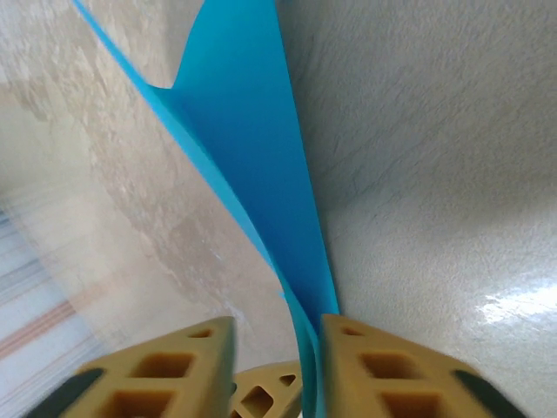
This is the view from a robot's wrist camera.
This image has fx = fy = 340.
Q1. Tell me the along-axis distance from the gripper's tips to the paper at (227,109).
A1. 52 mm ahead.

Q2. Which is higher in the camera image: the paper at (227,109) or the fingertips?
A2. In the camera image, the paper at (227,109) appears higher than the fingertips.

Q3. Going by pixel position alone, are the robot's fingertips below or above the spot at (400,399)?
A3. The robot's fingertips appear above the spot at (400,399) in the camera image.

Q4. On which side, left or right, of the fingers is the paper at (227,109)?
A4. Confirmed: left.

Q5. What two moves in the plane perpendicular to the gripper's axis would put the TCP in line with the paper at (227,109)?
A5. The gripper should go 18 mm left and 49 mm up.

